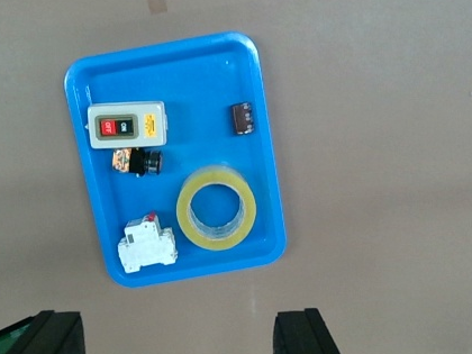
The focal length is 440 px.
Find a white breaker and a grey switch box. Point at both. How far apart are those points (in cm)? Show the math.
White breaker: pixel (148, 246), depth ≈ 62.1 cm
Grey switch box: pixel (126, 125), depth ≈ 57.1 cm
Difference in the image plane ≈ 16.9 cm
Depth difference = 62.1 − 57.1 = 5.0 cm
Straight-line distance = √(difference in the image plane² + depth difference²) = √(16.9² + 5.0²) = 17.6 cm
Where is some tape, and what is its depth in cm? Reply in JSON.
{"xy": [217, 208], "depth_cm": 65.3}
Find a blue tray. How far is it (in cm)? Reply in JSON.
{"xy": [260, 119], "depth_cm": 59.9}
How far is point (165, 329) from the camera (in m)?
0.69
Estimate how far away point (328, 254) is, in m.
0.67
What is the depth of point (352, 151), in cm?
63.9
